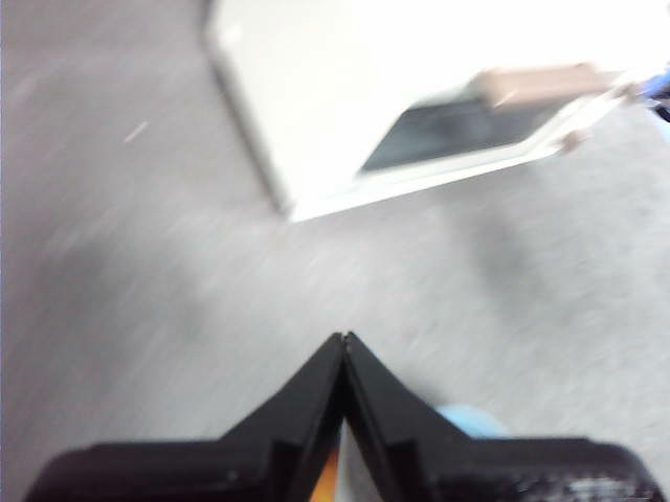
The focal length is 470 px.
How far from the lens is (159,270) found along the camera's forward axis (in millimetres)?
364

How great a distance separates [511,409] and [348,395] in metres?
0.371

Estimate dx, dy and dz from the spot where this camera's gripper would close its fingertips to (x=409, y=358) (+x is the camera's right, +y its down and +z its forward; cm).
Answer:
(5.8, 6.6, 28.1)

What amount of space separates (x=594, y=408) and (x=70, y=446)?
17.75 inches

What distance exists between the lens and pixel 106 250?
35.5cm

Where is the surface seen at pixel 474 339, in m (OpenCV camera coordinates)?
(0.125, 0.083, 0.450)

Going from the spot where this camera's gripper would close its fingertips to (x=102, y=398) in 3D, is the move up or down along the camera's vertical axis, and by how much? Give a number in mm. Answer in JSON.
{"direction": "down", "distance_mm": 69}

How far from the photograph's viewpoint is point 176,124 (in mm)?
430

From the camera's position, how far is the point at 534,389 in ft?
1.481

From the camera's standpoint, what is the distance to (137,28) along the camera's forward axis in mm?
462

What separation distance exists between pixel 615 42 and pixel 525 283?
0.242 m

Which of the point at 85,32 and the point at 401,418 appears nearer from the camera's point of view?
the point at 401,418

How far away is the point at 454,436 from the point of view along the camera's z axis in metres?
0.076

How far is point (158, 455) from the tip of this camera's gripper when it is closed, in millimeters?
80

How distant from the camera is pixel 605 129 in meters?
0.718

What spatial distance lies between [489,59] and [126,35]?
1.137ft

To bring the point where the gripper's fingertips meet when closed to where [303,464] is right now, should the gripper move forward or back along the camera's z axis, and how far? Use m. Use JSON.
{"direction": "back", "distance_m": 0.058}

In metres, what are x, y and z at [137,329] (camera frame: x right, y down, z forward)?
(-0.146, 0.055, 0.339)

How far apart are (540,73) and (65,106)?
371 mm

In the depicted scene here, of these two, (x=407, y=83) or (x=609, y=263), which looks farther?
(x=609, y=263)

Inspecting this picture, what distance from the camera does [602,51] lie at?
1.190 feet

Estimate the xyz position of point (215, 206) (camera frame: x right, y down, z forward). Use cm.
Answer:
(-10.9, -3.9, 40.7)

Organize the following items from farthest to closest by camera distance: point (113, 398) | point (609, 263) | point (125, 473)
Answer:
point (609, 263)
point (113, 398)
point (125, 473)

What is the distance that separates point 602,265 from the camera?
1.870ft

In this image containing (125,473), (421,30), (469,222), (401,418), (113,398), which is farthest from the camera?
(469,222)

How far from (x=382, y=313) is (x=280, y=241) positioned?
4.39 inches

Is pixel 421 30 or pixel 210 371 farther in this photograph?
pixel 210 371
